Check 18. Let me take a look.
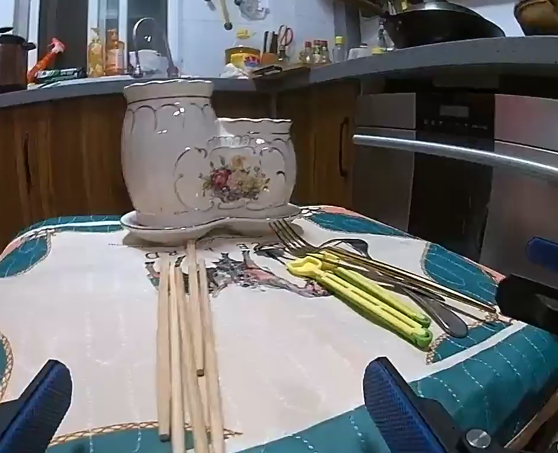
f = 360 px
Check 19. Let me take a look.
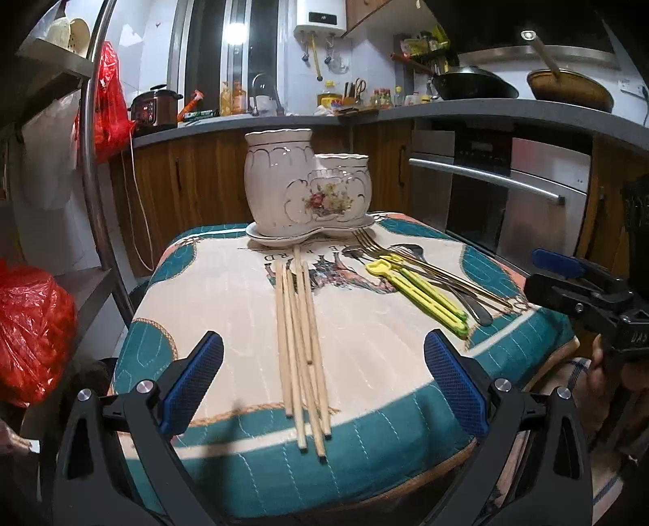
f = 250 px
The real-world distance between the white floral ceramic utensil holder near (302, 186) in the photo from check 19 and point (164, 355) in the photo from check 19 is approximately 229 mm.
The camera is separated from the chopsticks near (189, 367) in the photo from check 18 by 152 mm.
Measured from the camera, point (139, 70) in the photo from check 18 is 1303 mm away.
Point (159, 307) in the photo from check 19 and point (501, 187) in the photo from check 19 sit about 659 mm from each other.
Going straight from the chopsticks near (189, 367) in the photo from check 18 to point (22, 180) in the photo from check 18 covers 1129 mm.
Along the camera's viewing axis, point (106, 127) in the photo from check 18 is 1035 mm out.
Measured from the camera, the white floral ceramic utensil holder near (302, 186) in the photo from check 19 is 285 mm away.
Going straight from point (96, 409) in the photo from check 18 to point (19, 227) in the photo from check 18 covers 1157 mm.
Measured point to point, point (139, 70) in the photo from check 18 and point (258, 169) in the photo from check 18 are 1247 mm apart.
